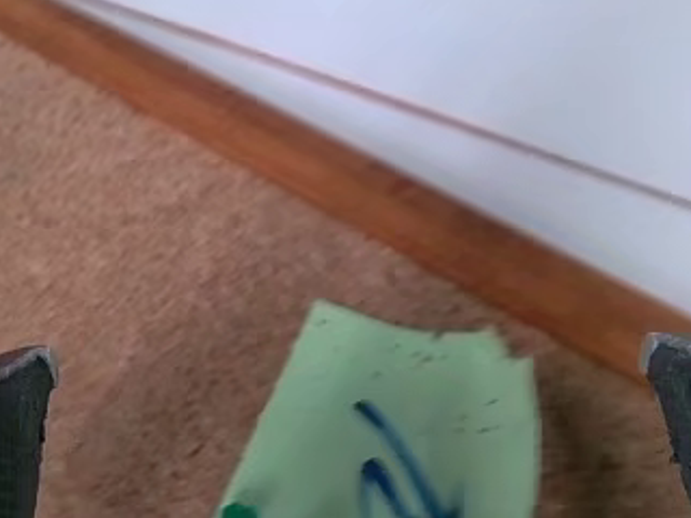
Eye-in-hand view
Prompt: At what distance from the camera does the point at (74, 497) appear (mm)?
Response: About 146 mm.

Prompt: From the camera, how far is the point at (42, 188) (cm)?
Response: About 20 cm.

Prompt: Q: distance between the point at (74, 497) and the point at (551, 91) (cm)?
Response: About 15 cm.

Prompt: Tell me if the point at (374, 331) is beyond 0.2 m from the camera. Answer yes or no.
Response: No.

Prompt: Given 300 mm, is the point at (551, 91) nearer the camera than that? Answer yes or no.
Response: Yes.

